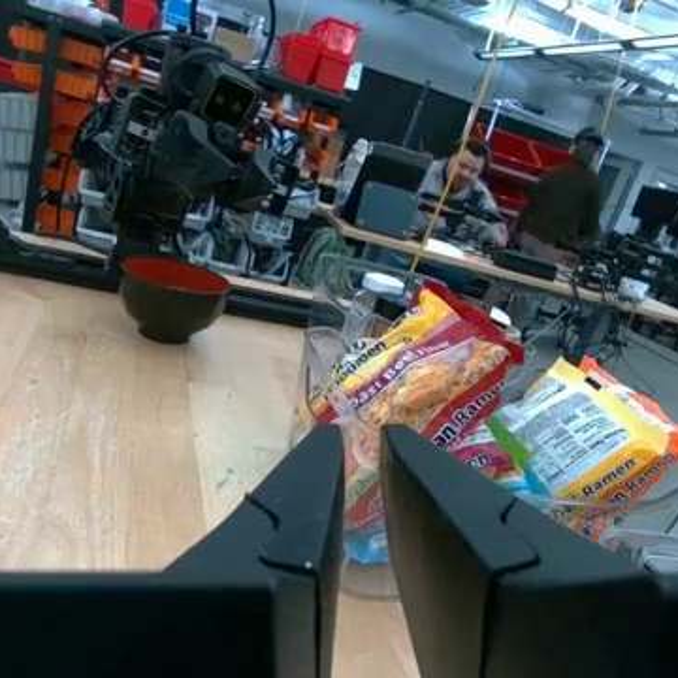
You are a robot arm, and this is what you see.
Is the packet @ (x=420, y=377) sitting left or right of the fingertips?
Right

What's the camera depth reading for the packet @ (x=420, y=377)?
13.6 in

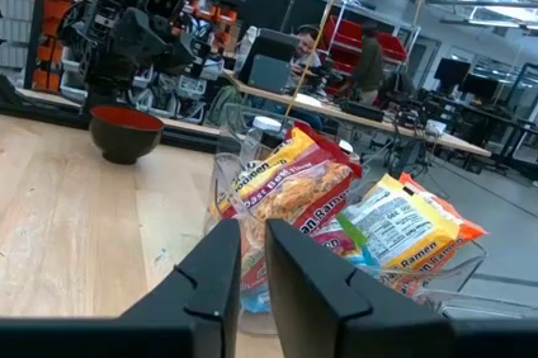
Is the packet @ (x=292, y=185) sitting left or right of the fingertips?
Right

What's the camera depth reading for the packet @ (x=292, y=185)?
13.7 in

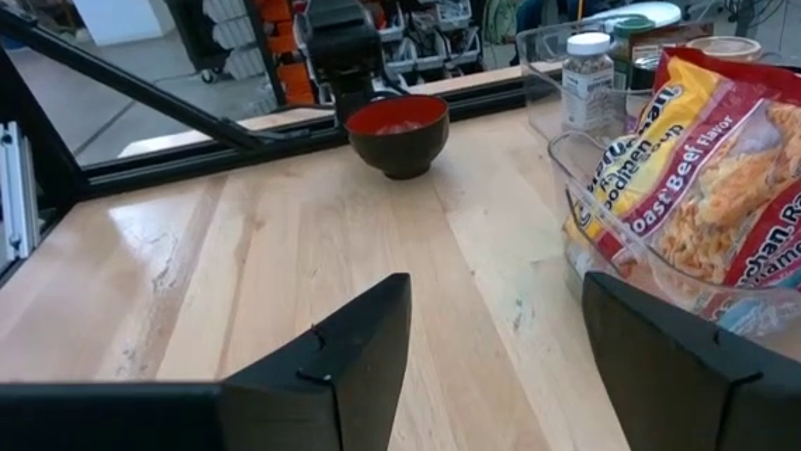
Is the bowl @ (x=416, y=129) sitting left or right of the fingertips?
Left

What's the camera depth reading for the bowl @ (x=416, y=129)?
17.9 in

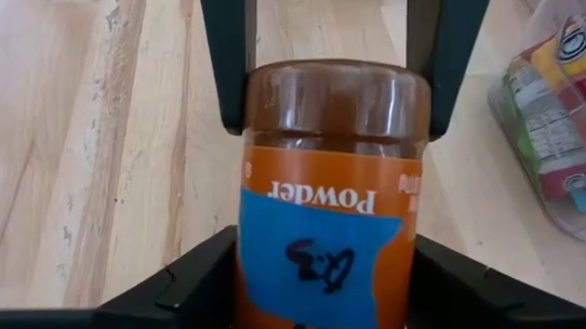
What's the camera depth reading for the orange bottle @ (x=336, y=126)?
2.6 in

